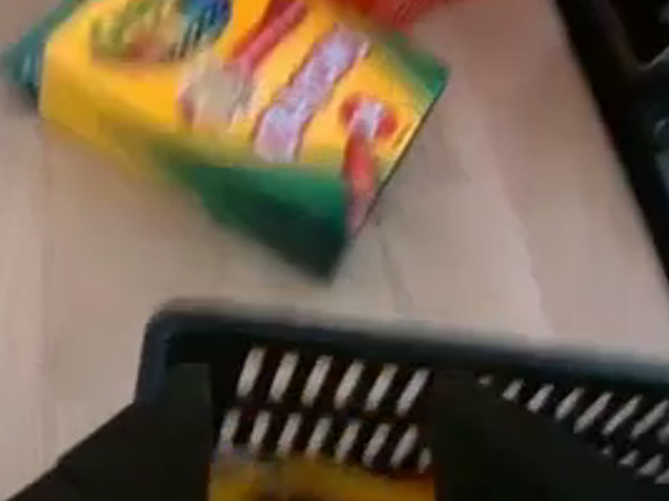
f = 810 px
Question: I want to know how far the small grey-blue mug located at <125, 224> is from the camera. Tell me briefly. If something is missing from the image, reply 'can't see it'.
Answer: can't see it

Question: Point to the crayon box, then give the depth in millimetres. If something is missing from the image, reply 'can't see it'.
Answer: <226, 61>, 226mm

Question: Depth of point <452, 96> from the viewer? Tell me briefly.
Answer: Its depth is about 285mm.

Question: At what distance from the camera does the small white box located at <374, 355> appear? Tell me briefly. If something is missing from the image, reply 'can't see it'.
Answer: can't see it

